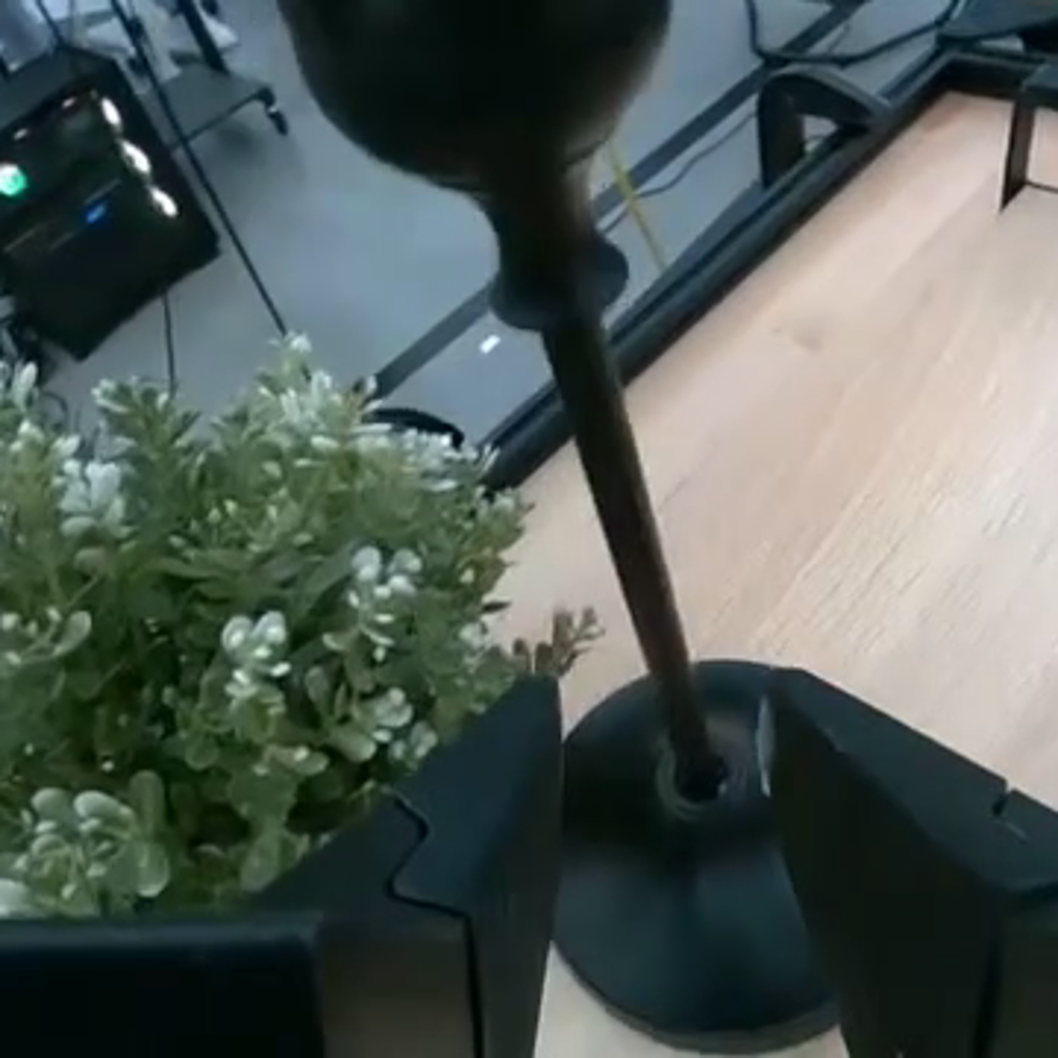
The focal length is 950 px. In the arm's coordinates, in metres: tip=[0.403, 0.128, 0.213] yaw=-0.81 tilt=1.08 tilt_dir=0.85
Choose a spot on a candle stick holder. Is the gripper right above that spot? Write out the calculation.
Candle stick holder: pixel (633, 586)
Spot straight below the gripper: (654, 703)
Error right in the image ≈ -0.001 m
Error up in the image ≈ 0.009 m
Image right, in the arm's axes = (cos(yaw), sin(yaw)) = (cos(-0.81), sin(-0.81)) = (0.689, -0.724)
Image up, in the arm's axes = (-sin(yaw), cos(yaw)) = (0.724, 0.689)
Move = error right · image right + error up · image up = -0.001 · (0.689, -0.724) + 0.009 · (0.724, 0.689) = (0.006, 0.007) m
Target = tip + move = (0.403, 0.128) + (0.006, 0.007) = (0.409, 0.135) m
Length of the move = √(0.006² + 0.007²) = 0.009 m
Lined up (within 0.02 m)? 0.009 < 0.02, so yes
